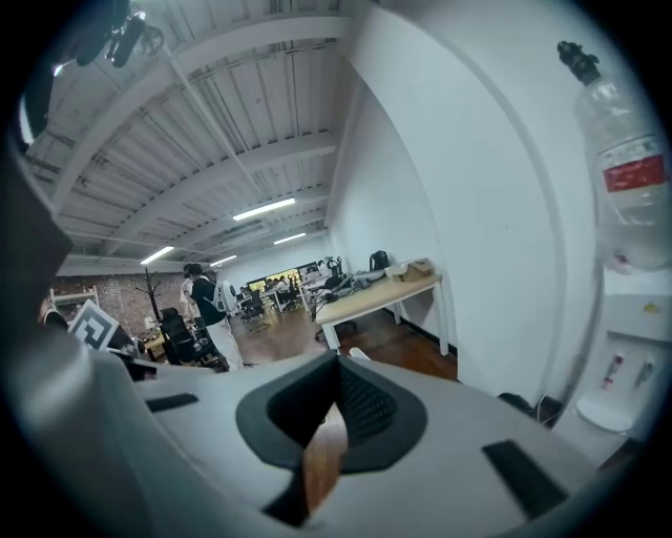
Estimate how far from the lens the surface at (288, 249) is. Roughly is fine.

approximately 193 inches

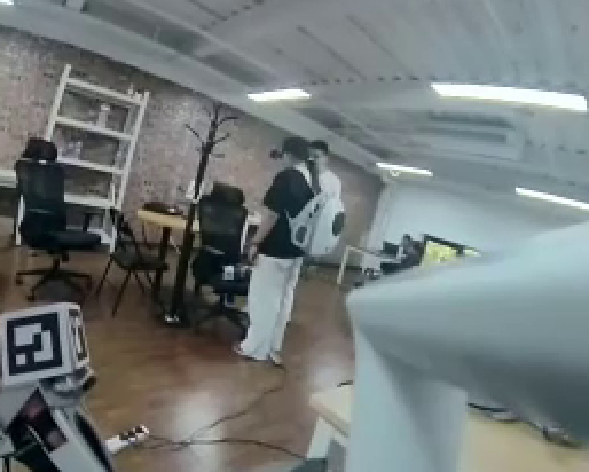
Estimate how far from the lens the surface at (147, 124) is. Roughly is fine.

approximately 189 inches

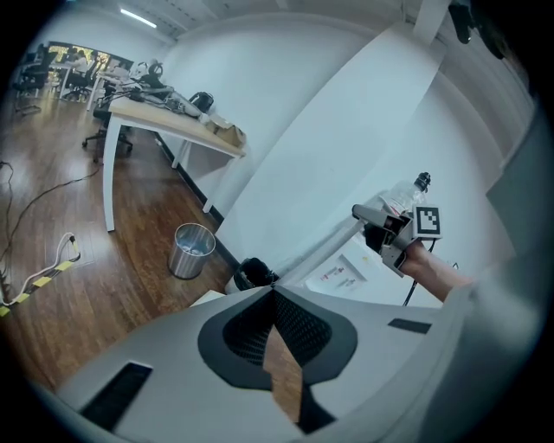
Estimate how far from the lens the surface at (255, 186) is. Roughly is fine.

approximately 33 inches

